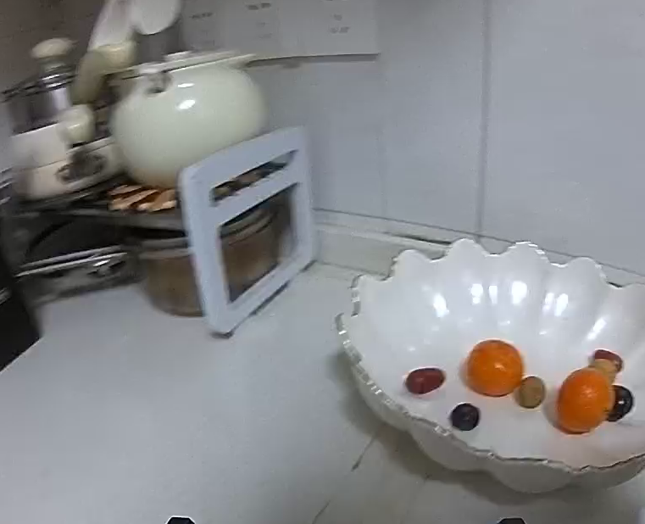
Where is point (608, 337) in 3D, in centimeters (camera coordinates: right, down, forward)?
(25.6, 5.6, 41.4)

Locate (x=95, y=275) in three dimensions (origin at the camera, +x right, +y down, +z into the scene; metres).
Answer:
(-0.306, 0.005, 0.662)

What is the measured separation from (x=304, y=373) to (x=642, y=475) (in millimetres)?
284

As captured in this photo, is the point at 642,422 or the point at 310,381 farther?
the point at 310,381

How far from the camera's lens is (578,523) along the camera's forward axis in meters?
0.27

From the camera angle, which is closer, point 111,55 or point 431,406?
point 431,406

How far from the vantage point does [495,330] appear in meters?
0.45

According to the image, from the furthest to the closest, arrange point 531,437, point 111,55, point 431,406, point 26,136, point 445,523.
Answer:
1. point 26,136
2. point 111,55
3. point 431,406
4. point 531,437
5. point 445,523

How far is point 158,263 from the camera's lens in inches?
19.94

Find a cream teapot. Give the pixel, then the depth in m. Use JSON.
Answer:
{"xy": [191, 112], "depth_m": 0.464}

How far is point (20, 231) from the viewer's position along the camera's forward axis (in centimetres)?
67.4

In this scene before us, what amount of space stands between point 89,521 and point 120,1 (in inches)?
19.87

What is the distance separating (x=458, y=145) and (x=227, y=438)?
347 millimetres

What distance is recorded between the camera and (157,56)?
0.63 meters

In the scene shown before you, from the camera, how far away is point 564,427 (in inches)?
13.02

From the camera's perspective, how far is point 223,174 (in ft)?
1.45

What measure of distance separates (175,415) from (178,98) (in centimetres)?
28.3

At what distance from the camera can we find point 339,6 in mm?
491
